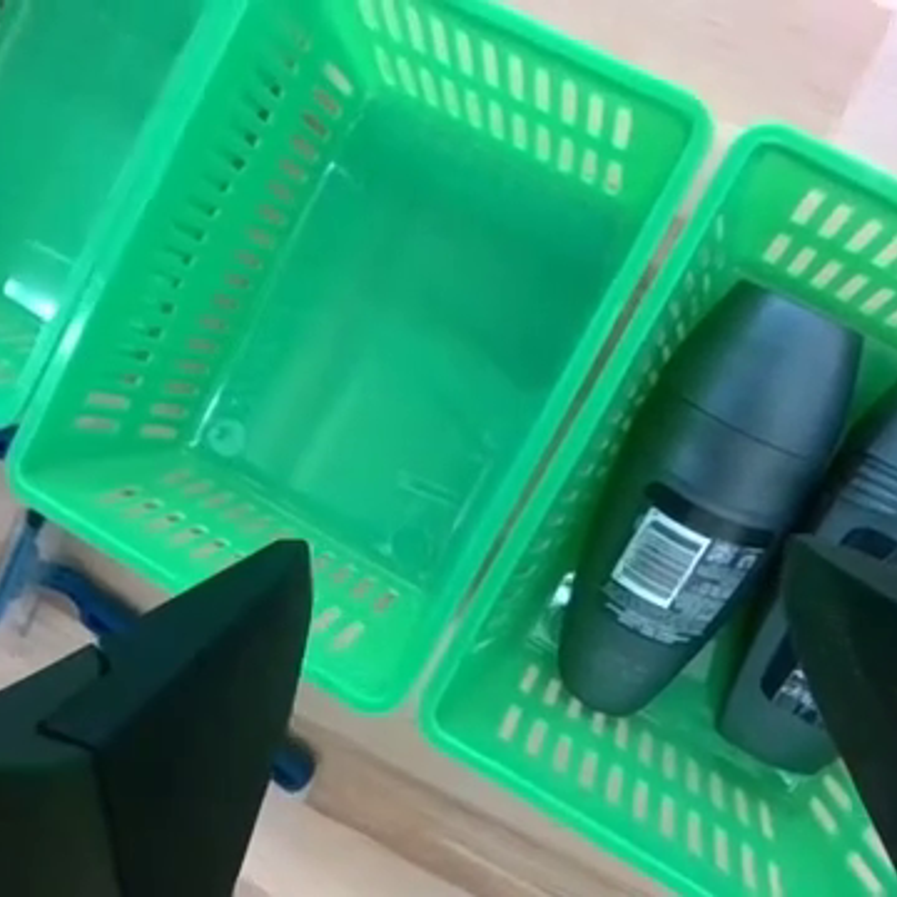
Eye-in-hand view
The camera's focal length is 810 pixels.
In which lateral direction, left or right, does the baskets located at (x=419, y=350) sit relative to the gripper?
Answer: Left, judging by the image.
